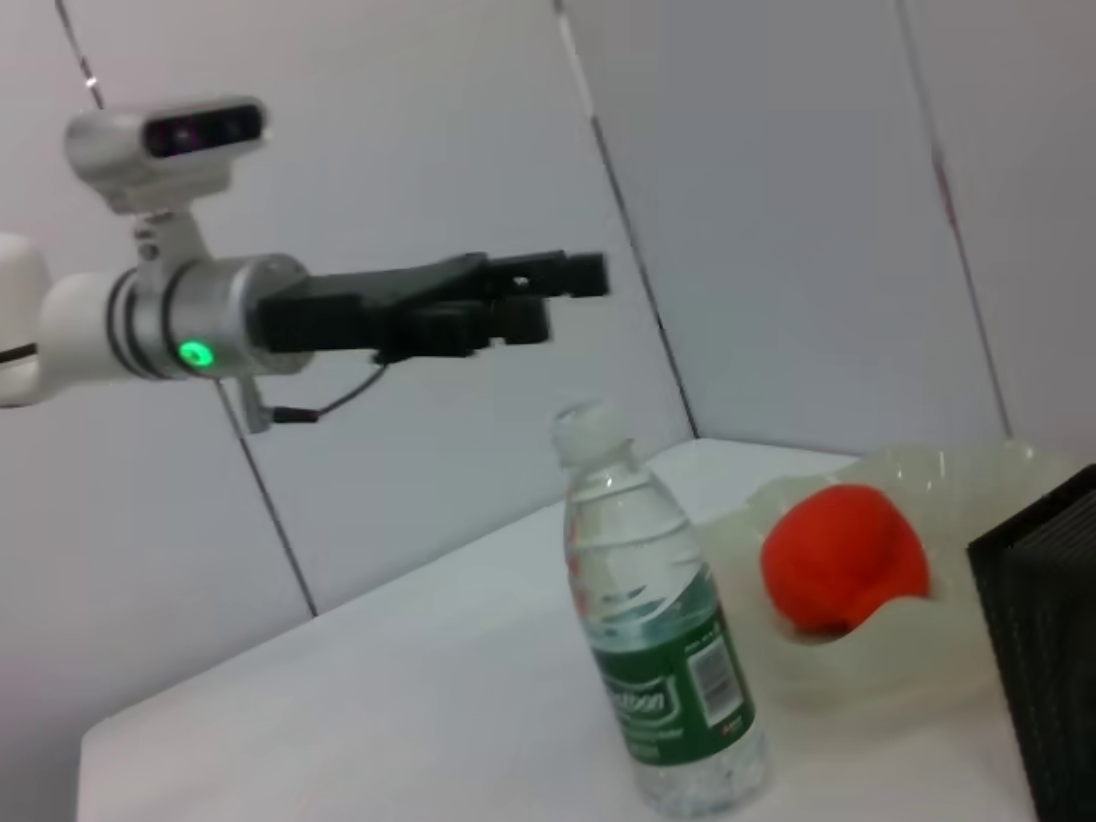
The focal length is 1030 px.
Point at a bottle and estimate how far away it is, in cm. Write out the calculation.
Position in the image: (660, 665)
Endpoints: (584, 630), (717, 586)
Size in the image = sqrt((717 - 584)^2 + (630 - 586)^2) = 140 px
True size ≈ 5.9 cm
Distance from the camera = focal length * true size / size in the image = 1030 * 5.9 / 140 = 43.4 cm
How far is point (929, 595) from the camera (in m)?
0.528
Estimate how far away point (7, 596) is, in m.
0.784
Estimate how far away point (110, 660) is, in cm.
81.5
